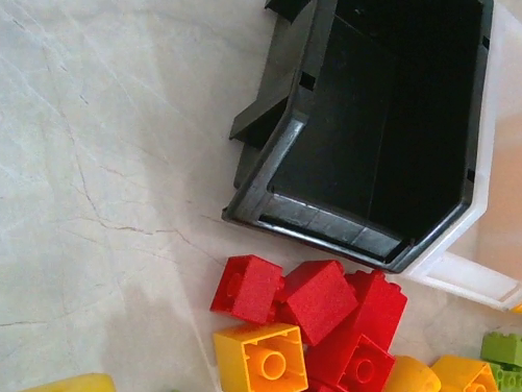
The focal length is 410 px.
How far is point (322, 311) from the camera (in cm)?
22.4
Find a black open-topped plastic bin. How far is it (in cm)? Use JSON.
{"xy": [359, 128], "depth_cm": 28.8}
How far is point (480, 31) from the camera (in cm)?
24.8
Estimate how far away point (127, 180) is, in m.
0.203
